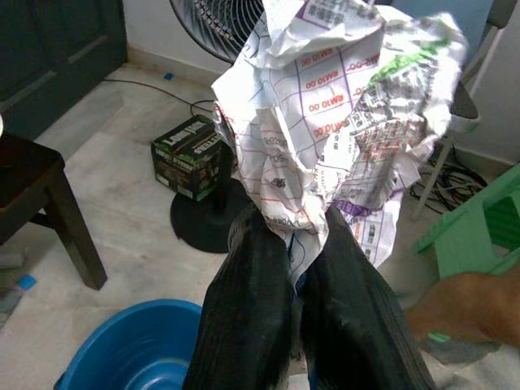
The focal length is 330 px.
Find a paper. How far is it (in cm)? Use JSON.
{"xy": [335, 95], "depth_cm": 6.4}
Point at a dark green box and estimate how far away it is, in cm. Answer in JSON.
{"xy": [184, 153], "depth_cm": 92.8}
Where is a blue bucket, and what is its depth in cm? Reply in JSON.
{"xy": [134, 363], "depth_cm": 66.3}
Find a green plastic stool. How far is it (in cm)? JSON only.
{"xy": [475, 239], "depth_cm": 80.7}
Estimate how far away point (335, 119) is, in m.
0.064
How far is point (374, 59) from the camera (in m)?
0.061
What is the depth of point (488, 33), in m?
0.959
